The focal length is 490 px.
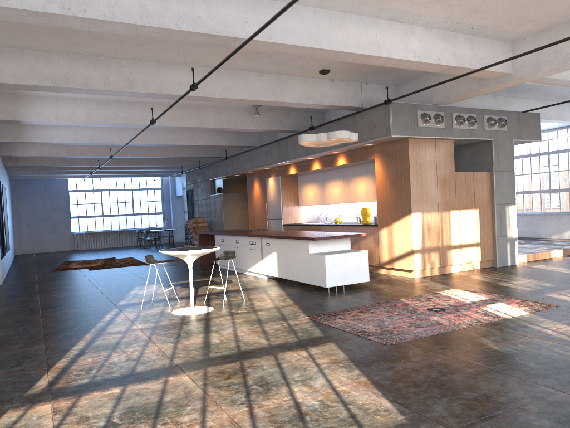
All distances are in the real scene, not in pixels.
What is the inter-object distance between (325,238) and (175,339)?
11.2 ft

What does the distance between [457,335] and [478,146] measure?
651 centimetres

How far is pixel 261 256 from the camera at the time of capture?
10.6 meters

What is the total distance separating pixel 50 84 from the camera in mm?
7315

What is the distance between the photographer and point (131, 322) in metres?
6.89

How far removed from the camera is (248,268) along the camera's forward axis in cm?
1128

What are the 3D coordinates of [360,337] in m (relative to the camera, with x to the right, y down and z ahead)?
(0.61, 1.25, 5.45)

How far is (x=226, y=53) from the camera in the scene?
7802 millimetres

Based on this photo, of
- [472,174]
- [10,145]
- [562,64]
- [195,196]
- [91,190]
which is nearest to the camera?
[562,64]

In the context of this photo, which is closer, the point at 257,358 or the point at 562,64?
the point at 257,358

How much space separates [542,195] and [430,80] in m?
9.79

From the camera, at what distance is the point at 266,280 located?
1040 cm

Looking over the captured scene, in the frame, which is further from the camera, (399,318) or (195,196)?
(195,196)

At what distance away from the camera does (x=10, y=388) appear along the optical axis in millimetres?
4386

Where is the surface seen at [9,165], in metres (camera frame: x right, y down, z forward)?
(-10.20, -2.04, 16.94)

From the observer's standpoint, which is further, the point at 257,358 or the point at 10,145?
the point at 10,145

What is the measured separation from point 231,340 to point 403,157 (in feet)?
17.9

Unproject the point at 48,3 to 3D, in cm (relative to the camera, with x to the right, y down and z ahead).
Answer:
(-248, -213, 474)

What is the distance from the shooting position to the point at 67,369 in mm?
4843

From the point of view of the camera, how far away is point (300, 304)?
7.53 metres

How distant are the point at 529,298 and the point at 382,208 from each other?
382 cm

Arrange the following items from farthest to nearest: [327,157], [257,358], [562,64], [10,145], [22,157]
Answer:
[22,157] > [10,145] > [327,157] > [562,64] > [257,358]

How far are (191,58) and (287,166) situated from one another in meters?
6.15
